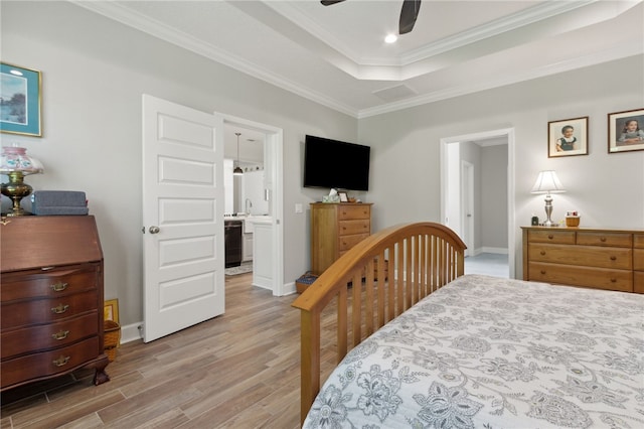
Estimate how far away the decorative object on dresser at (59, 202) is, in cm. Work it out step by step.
Edges: (31, 202), (87, 202)
True span ≈ 36.0 cm
Apparent span = 87 − 31 = 56 px
Focal length ≈ 300 px
Depth = focal length × true span ÷ apparent span = 300 × 36.0 ÷ 56 = 192.9 cm
